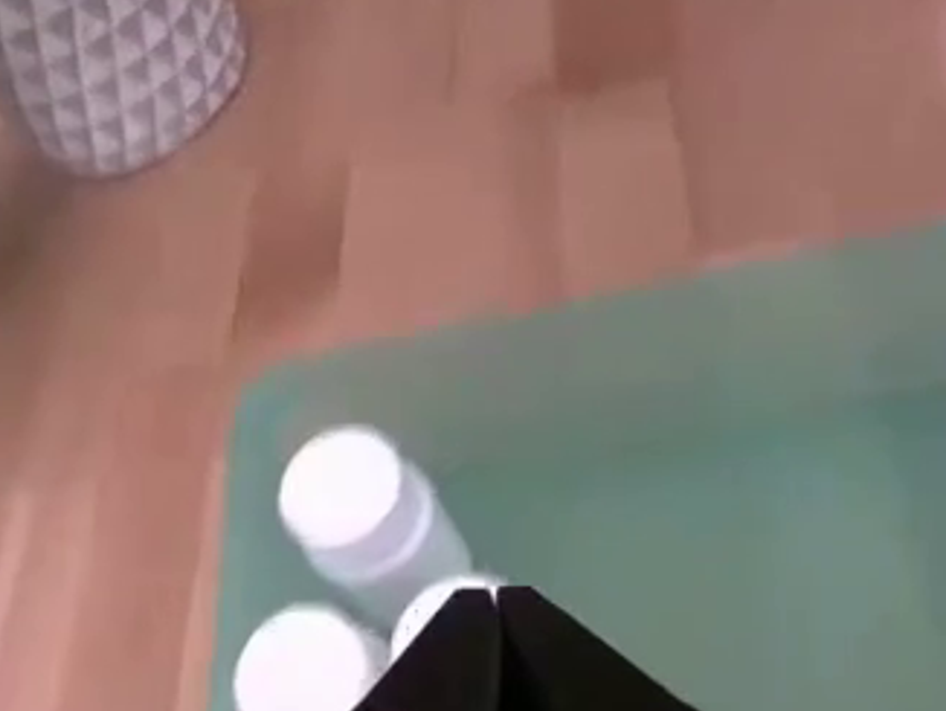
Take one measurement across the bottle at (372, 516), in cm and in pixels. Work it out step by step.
Actual size ~ 3.8 cm
Opposite edges: (310, 559), (425, 480)
Apparent size = sqrt((425 - 310)**2 + (559 - 480)**2) = 140 px
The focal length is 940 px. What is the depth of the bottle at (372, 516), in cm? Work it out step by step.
Depth = focal length * actual size / apparent size = 940 * 3.8 / 140 = 25.5 cm
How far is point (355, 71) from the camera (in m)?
0.466
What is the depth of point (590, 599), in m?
0.293
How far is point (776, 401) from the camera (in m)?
0.297
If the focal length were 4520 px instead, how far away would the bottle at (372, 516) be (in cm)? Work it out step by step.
Depth = focal length * actual size / apparent size = 4520 * 3.8 / 140 = 122.7 cm
